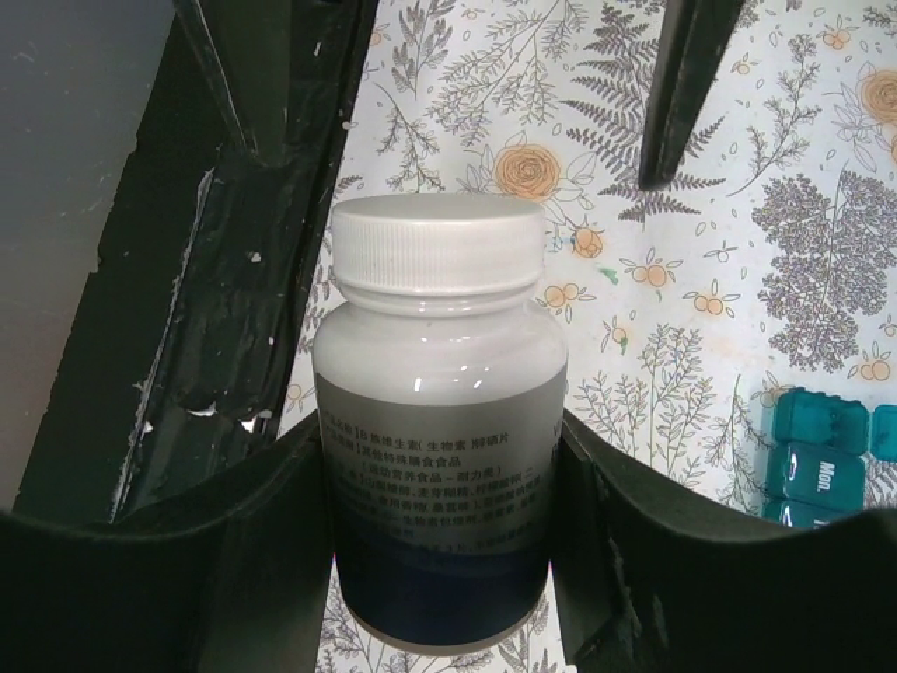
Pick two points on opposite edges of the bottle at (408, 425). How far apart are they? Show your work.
Actual size ~ 4.5 cm
Edge pixels: (321, 425), (559, 425)
Size in pixels = 559 - 321 = 238 px
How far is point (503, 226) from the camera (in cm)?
8.7
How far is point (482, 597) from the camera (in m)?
0.10
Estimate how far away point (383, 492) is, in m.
0.10
